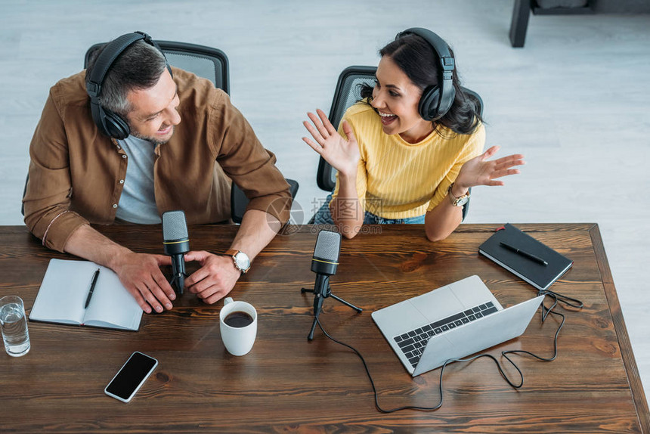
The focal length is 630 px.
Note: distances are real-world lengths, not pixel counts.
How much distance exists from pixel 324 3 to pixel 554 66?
1.45 metres

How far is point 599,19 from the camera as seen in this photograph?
12.8 ft

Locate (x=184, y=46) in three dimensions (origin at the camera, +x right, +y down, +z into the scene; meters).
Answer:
(-0.42, -0.51, 1.88)

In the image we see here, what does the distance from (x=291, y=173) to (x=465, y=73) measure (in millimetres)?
1207

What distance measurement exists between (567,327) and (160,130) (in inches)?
44.6

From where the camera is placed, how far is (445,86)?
1.60 metres

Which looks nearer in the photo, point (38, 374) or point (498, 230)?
point (38, 374)

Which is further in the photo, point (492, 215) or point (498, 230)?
point (492, 215)

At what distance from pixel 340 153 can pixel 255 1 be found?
2.56 metres

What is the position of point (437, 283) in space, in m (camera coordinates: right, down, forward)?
(0.29, 0.17, 1.60)

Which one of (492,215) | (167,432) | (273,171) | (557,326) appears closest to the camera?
(167,432)

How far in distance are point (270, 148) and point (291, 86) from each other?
476 mm

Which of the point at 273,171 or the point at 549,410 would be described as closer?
the point at 549,410

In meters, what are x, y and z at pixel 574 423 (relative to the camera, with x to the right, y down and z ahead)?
(0.52, 0.43, 1.32)

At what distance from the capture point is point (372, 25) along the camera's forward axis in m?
3.81

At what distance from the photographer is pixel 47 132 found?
1.64 meters

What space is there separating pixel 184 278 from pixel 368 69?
32.2 inches

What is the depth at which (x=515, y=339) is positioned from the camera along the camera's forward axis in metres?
1.48

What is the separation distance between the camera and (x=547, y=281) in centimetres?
160

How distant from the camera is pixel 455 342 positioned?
1.35 m

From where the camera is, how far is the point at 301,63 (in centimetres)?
355

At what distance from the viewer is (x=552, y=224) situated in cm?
177

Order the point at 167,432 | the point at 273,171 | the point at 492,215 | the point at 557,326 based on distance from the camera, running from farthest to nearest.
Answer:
the point at 492,215, the point at 273,171, the point at 557,326, the point at 167,432
